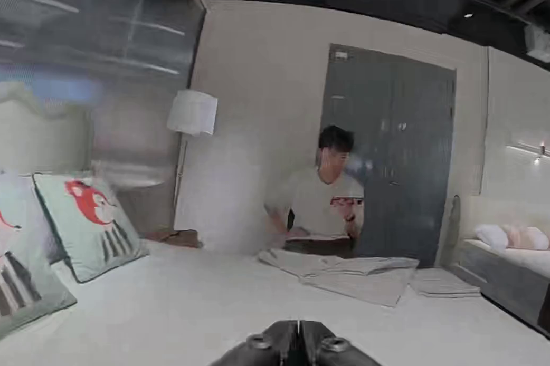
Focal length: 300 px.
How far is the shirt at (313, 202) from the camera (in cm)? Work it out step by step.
Real size ≈ 57.1 cm
Endpoints: (271, 194), (363, 212)
Size in the image = √((363 - 271)² + (212 - 194)²) = 94 px
Distance from the camera = focal length · real size / size in the image = 300 · 57.1 / 94 = 182.2 cm
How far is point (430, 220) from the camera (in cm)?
304.9
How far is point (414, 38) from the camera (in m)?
2.888
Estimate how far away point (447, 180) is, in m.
3.017
